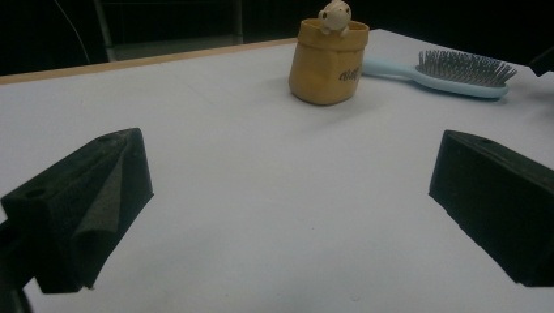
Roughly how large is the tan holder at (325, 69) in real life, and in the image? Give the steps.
True size ≈ 7.2 cm
Opposite edges: (318, 103), (334, 32)
Size in the image = sqrt((334 - 318)^2 + (103 - 32)^2) = 73 px
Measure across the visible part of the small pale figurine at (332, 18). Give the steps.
True size ≈ 2.9 cm
Opposite edges: (319, 18), (350, 18)
Size in the image = 350 - 319 = 31 px
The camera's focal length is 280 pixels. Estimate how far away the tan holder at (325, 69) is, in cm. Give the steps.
Distance = focal length * true size / size in the image = 280 * 7.2 / 73 = 27.6 cm
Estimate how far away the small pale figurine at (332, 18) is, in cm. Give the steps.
Distance = focal length * true size / size in the image = 280 * 2.9 / 31 = 26.2 cm
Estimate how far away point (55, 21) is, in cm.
126.3
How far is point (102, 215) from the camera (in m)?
0.064
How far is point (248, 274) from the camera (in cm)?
14.4
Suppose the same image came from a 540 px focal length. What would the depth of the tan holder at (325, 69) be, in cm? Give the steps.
Distance = focal length * true size / size in the image = 540 * 7.2 / 73 = 53.3 cm
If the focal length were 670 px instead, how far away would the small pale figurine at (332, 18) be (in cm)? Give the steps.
Distance = focal length * true size / size in the image = 670 * 2.9 / 31 = 62.7 cm
